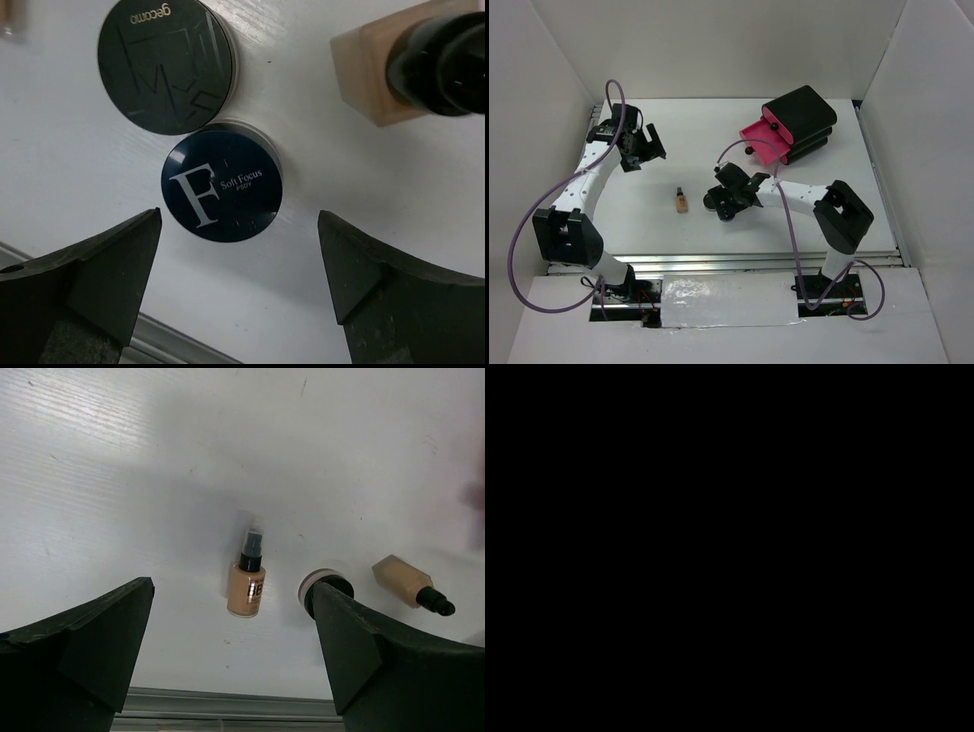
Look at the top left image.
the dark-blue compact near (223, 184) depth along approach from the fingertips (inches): 0.4
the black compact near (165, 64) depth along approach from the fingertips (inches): 1.5
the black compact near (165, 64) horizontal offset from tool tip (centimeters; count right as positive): -3.1
